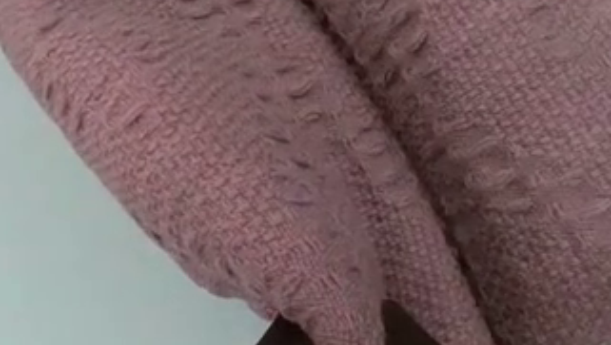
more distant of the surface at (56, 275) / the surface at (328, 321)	the surface at (56, 275)
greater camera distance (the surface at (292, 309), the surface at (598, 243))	the surface at (598, 243)
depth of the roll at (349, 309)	89 mm
